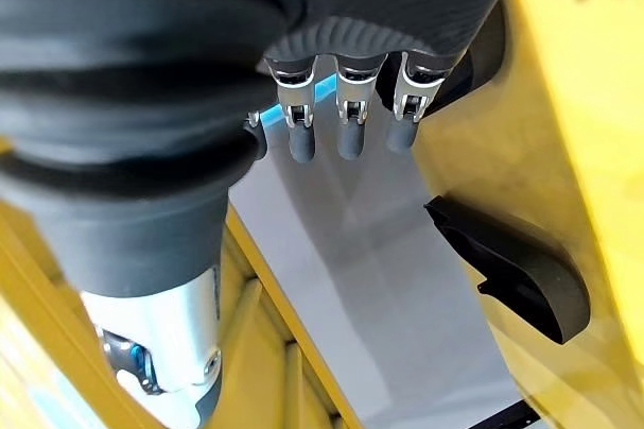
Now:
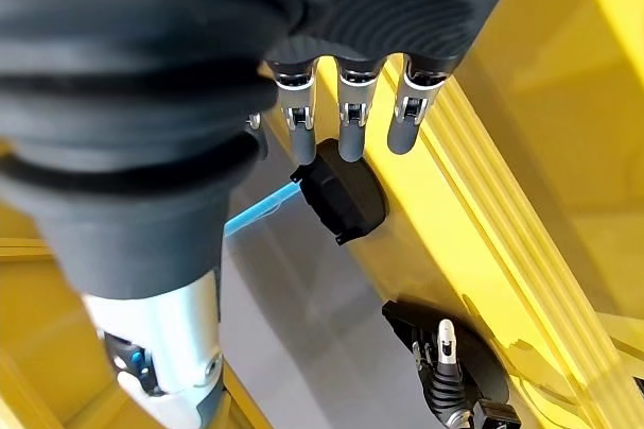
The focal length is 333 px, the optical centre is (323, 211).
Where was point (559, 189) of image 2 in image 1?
out of view
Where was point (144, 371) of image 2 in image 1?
on the gripper
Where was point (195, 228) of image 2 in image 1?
on the gripper
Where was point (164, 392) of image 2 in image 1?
on the gripper
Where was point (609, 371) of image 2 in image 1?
out of view
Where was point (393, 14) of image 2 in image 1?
on the gripper
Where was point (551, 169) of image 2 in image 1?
out of view
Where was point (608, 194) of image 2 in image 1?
out of view
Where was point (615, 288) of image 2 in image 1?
out of view
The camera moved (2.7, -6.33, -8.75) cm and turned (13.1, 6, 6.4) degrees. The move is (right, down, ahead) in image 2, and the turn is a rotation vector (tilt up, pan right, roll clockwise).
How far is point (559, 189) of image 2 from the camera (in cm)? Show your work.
In image 1: out of view, so can't triangulate
Estimated depth ≈ 53.0 cm
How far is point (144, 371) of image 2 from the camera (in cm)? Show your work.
In image 1: it moves with the camera, so can't triangulate
Estimated depth ≈ 7.5 cm
